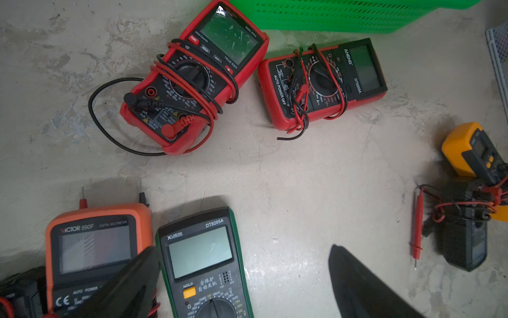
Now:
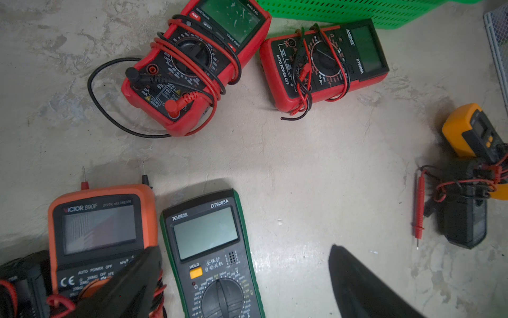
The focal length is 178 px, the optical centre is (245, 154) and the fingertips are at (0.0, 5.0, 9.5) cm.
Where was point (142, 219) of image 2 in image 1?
[137, 240]
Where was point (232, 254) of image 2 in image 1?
[226, 274]
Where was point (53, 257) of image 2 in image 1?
[49, 277]
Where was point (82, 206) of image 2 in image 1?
[78, 226]
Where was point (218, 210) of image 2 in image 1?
[213, 229]
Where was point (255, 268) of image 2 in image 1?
[249, 286]
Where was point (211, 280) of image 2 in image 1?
[205, 300]
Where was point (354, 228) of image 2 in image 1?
[351, 247]
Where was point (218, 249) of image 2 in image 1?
[212, 269]
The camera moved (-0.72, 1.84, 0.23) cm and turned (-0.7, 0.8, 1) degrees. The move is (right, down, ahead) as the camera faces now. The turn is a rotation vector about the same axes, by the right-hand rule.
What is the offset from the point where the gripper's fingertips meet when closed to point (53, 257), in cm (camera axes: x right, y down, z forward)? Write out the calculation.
In image 1: (49, 277)
Lens distortion: small
Corrected for the turn = (49, 277) rotated by (0.7, -0.8, -1) degrees = (47, 279)
Disparity in y = 279 - 257 = 22 px
Pixels from centre = 279 - 154 = 125 px
Depth = (focal length · move down - pixels from centre · move ahead) / disparity = (178 · 1.84 - 125 · 0.23) / 22 = (327.52 - 28.75) / 22 = 298.77 / 22 = 13.6 cm
Right of the camera ≈ -14.7 cm
Down from the camera ≈ 7.5 cm
Offset = (right, down, depth) - fingertips = (-14.7, 7.5, 13.6) - (0.0, 5.0, 9.5) = (-14.7, 2.5, 4.1) cm
Would the fingertips close on that exact spot? no
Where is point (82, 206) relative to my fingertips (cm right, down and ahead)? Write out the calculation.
In image 1: (78, 226)
Lens distortion: small
Corrected for the turn = (78, 226) rotated by (0.7, -0.8, -1) degrees = (75, 227)
Disparity in y = 227 - 206 = 21 px
Pixels from centre = 227 - 154 = 73 px
Depth = (focal length · move down - pixels from centre · move ahead) / disparity = (178 · 1.84 - 73 · 0.23) / 21 = (327.52 - 16.79) / 21 = 310.73 / 21 = 14.8 cm
Right of the camera ≈ -13.6 cm
Down from the camera ≈ 4.0 cm
Offset = (right, down, depth) - fingertips = (-13.6, 4.0, 14.8) - (0.0, 5.0, 9.5) = (-13.6, -1.0, 5.3) cm
Would the fingertips close on that exact spot? no
